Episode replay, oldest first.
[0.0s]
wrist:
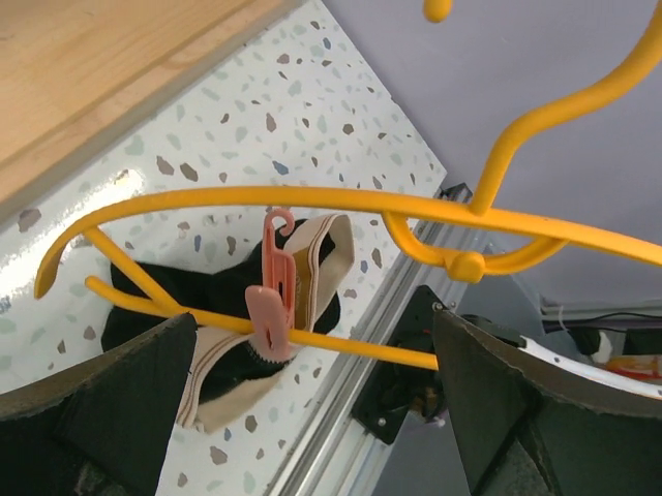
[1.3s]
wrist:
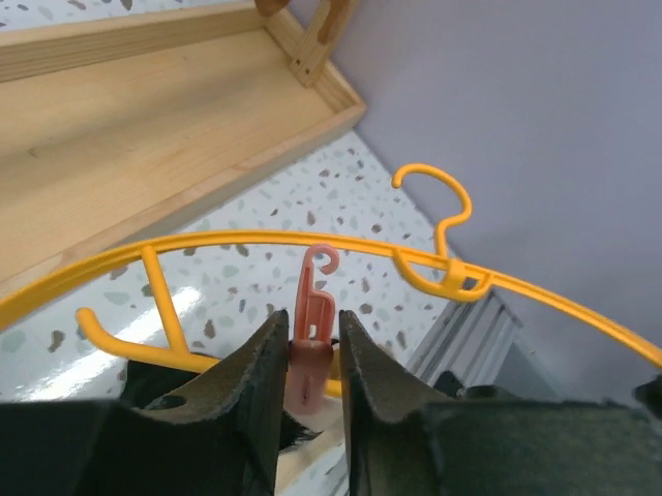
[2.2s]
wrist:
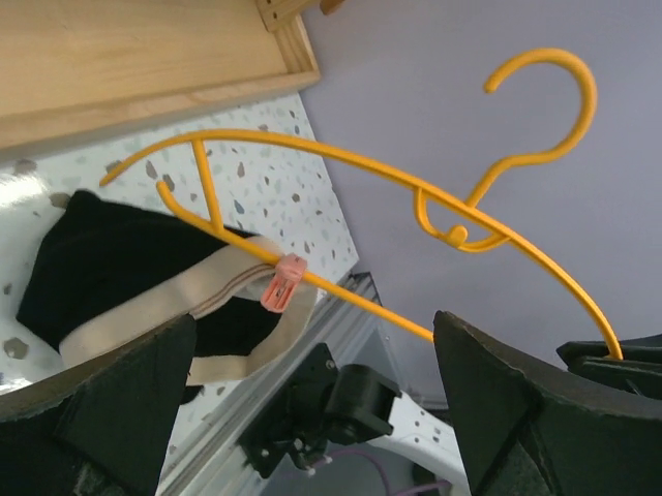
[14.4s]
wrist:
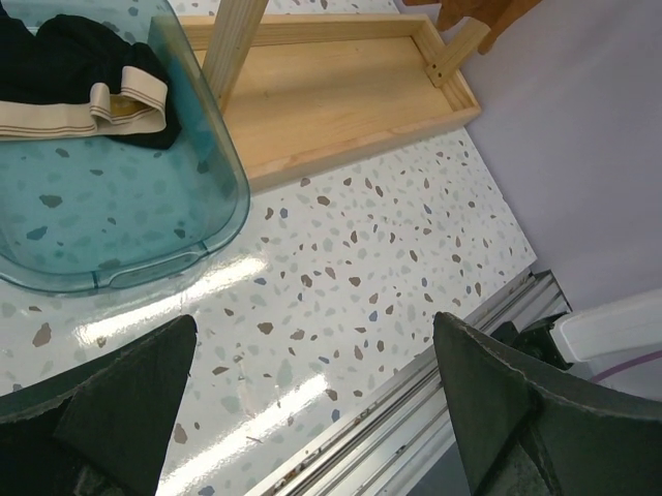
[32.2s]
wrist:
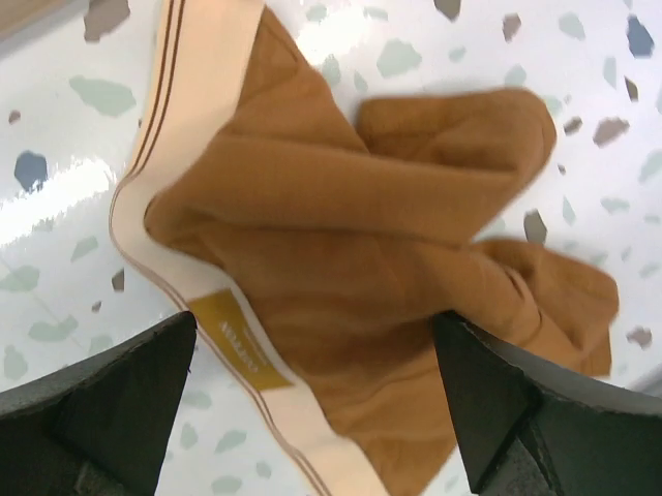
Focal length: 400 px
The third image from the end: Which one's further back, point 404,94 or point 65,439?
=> Of point 404,94 and point 65,439, the one with the larger depth is point 404,94.
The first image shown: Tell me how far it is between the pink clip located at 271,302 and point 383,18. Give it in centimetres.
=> Between the pink clip located at 271,302 and point 383,18, the distance is 48.6 centimetres.
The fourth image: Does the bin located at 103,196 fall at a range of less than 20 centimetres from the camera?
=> no
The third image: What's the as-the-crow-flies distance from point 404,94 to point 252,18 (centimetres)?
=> From point 404,94 to point 252,18 it is 25.5 centimetres.
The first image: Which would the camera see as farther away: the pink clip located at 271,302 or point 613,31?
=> Of the pink clip located at 271,302 and point 613,31, the more distant from the viewpoint is point 613,31.
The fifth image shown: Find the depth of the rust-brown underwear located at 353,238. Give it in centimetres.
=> The distance between the lens and the rust-brown underwear located at 353,238 is 12.4 centimetres.
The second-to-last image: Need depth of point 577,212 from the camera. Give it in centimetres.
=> The z-distance from the camera to point 577,212 is 75.4 centimetres.
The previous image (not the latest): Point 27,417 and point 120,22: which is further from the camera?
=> Of point 27,417 and point 120,22, the camera is farther from point 120,22.
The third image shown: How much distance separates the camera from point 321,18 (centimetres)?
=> Relative to the camera, point 321,18 sits at a depth of 61.9 centimetres.
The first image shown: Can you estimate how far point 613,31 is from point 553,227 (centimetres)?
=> A string stretched from point 553,227 to point 613,31 would measure 41.0 centimetres.
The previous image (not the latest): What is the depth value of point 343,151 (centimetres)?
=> The picture puts point 343,151 at a depth of 58.4 centimetres.
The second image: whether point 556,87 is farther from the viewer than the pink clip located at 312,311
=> yes
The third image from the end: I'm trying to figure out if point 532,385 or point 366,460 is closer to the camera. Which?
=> Comparing point 532,385 with point 366,460, the nearer to the camera is point 532,385.
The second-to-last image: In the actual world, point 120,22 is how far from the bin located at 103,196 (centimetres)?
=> A straight line from point 120,22 to the bin located at 103,196 would be 22.2 centimetres long.
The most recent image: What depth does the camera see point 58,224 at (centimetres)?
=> Looking through the camera, point 58,224 is about 16.2 centimetres away.
